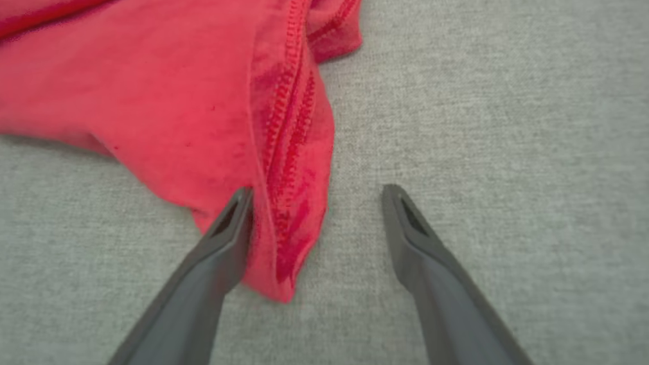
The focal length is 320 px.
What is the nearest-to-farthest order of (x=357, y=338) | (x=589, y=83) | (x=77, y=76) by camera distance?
(x=357, y=338), (x=589, y=83), (x=77, y=76)

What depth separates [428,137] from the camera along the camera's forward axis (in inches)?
4.25

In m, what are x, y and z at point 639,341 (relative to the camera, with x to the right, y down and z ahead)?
(0.076, 0.039, 0.078)

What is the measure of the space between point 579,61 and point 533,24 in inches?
0.93

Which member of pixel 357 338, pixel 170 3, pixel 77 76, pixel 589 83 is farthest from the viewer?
pixel 170 3

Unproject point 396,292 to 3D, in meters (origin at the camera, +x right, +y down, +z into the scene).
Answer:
(0.020, 0.031, 0.091)

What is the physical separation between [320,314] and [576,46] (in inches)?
5.12

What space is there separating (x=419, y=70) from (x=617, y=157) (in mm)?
67

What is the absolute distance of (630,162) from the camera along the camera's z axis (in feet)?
0.31

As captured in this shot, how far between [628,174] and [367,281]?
81 mm

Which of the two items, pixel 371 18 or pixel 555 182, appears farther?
pixel 371 18

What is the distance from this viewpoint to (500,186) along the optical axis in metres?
0.10

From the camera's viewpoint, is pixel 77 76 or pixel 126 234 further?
pixel 77 76

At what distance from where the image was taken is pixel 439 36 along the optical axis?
0.13m

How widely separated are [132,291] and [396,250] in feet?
0.28

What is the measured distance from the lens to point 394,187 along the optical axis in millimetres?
99

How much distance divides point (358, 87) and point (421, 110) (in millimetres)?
25

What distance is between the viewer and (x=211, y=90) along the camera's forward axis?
0.417 feet

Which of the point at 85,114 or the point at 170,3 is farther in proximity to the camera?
the point at 170,3

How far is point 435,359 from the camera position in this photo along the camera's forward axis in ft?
0.23

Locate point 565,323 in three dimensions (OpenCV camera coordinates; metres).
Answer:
(0.060, 0.035, 0.082)

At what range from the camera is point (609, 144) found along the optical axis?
0.322 ft

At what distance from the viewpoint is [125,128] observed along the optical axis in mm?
118
